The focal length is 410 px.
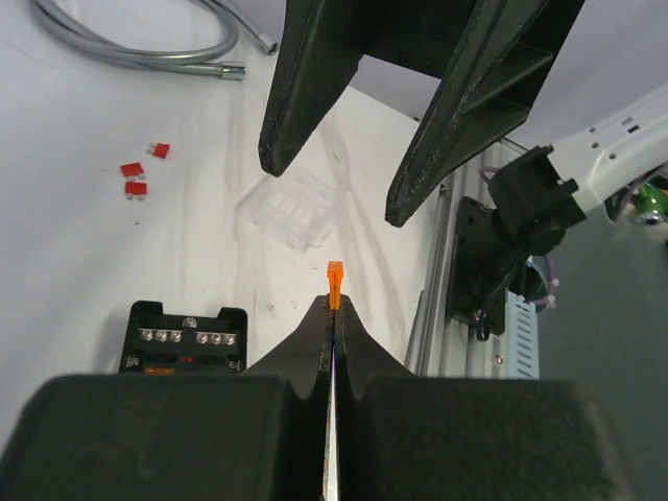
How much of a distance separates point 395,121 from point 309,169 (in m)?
0.205

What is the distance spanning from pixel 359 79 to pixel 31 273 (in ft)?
1.685

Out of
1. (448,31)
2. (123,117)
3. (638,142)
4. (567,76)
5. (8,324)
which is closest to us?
(448,31)

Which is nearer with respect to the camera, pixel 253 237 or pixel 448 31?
pixel 448 31

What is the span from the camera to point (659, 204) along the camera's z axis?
0.693 m

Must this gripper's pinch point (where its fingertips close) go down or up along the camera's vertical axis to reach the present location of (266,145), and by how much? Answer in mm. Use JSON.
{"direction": "up", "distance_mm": 52}

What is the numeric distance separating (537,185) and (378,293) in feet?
0.616

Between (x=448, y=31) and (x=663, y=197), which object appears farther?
(x=663, y=197)

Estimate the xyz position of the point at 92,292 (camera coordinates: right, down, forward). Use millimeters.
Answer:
(-192, 32, 322)

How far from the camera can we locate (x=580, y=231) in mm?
634

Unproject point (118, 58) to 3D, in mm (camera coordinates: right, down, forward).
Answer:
(-248, -223, 465)

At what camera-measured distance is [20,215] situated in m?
0.336

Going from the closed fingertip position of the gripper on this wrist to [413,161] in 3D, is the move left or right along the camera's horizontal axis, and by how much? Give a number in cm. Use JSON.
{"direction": "right", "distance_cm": 2.9}

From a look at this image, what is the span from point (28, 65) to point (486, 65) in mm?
506

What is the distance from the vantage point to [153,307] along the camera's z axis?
0.306 m

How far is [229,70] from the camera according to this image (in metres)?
0.527

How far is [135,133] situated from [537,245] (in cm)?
43.6

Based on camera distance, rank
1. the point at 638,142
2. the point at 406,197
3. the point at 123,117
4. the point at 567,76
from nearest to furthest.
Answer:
1. the point at 406,197
2. the point at 638,142
3. the point at 123,117
4. the point at 567,76

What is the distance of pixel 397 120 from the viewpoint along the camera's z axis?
2.059 ft

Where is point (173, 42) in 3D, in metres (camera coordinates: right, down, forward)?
(-0.214, -0.280, 0.540)

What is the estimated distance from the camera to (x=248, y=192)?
439 millimetres

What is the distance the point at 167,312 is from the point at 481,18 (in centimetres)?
30.9

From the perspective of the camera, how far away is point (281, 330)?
363 millimetres

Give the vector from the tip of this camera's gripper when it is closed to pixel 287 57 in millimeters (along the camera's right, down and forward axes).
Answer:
(-8, -77, -26)

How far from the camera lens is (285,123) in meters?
0.129

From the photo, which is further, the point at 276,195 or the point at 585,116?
the point at 585,116

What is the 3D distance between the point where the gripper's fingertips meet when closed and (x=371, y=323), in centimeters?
26.1
